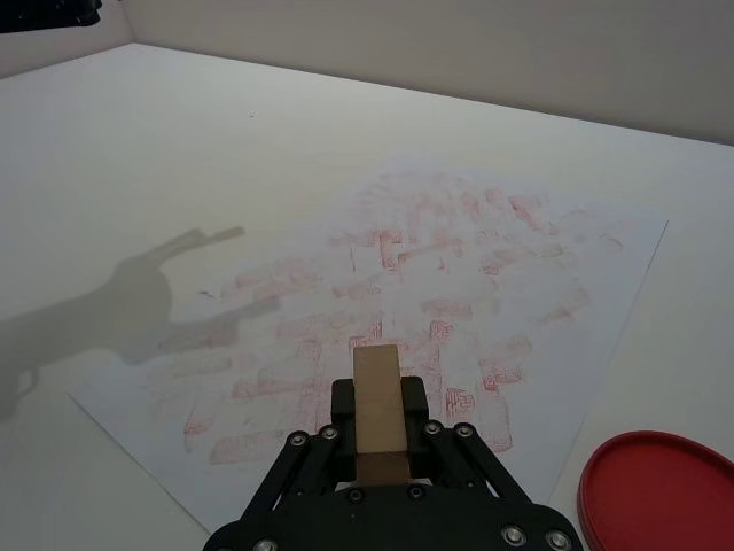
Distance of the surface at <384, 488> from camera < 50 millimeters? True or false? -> False
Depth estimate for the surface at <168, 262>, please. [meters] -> 0.295 meters or so.
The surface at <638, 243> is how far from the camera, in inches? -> 11.1 inches from the camera.
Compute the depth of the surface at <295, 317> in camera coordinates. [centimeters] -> Close to 25.0 centimeters.
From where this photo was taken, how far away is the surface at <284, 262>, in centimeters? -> Its depth is about 28.8 centimeters.
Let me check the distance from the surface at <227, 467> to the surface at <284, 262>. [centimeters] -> Somewhere around 13.5 centimeters.
